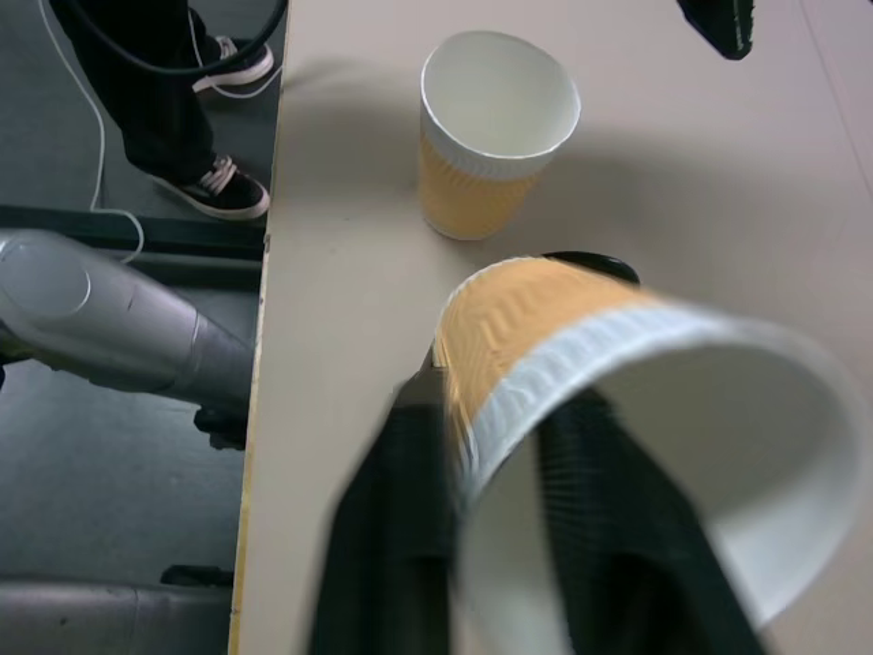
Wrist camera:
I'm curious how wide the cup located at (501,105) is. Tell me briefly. Around 6.8 cm across.
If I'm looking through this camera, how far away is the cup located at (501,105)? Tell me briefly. I'd estimate 27.9 cm.
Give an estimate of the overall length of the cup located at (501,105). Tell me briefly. I'd put the cup located at (501,105) at 9.6 cm.
